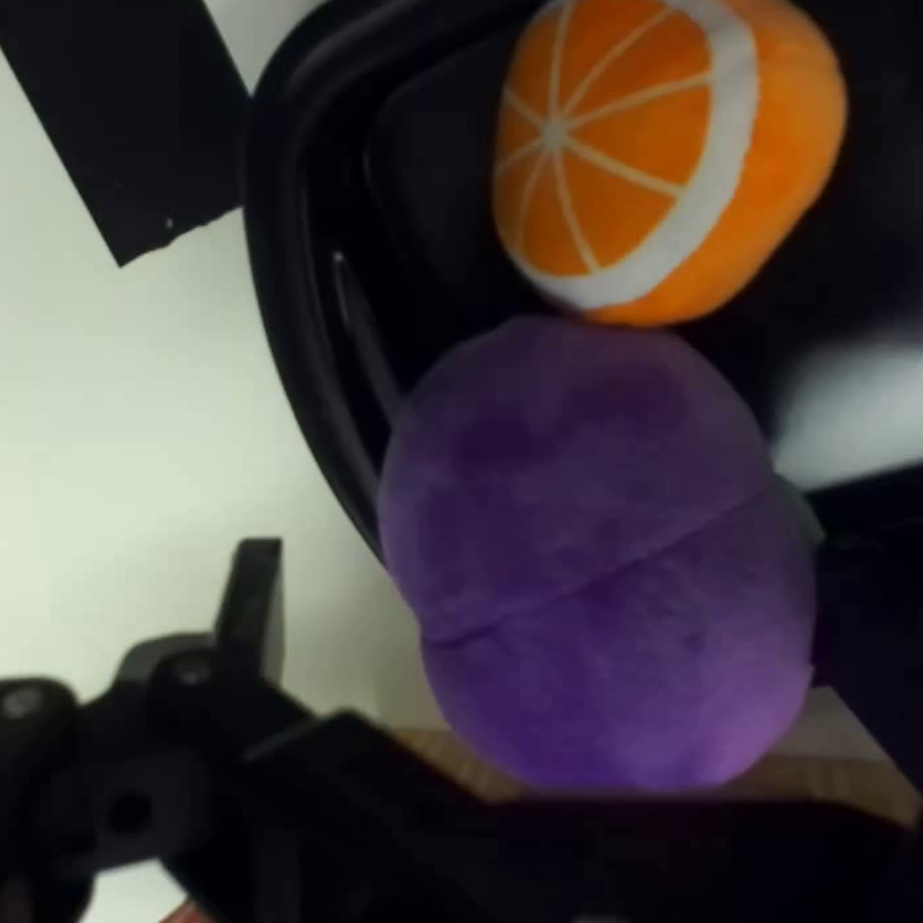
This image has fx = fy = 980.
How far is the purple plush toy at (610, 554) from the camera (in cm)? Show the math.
Real span: about 6.9 cm
Edge pixels: (384, 554), (815, 554)
Span in pixels = 815 - 384 = 431 px
Distance = focal length * real span / span in pixels = 980 * 6.9 / 431 = 15.7 cm
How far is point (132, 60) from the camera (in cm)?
21.1
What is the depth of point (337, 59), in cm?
16.8
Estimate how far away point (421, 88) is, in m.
0.19
